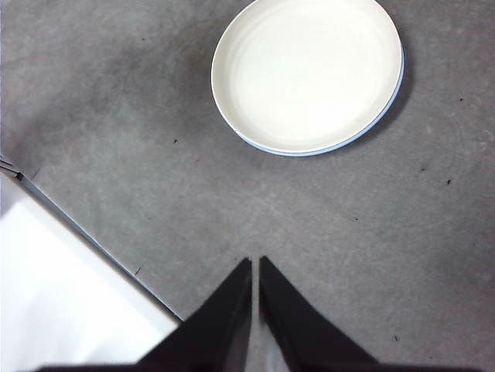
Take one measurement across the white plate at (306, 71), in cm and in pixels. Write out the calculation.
Actual span: about 20.3 cm
Edge pixels: (211, 77), (401, 77)
Span in the image = 401 - 211 = 190 px
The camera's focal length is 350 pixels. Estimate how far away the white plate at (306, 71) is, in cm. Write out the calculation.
Depth = focal length * actual span / span in the image = 350 * 20.3 / 190 = 37.4 cm
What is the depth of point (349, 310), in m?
0.31
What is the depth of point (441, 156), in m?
0.33
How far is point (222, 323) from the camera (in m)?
0.08
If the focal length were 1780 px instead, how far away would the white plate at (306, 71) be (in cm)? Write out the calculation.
Depth = focal length * actual span / span in the image = 1780 * 20.3 / 190 = 190.2 cm
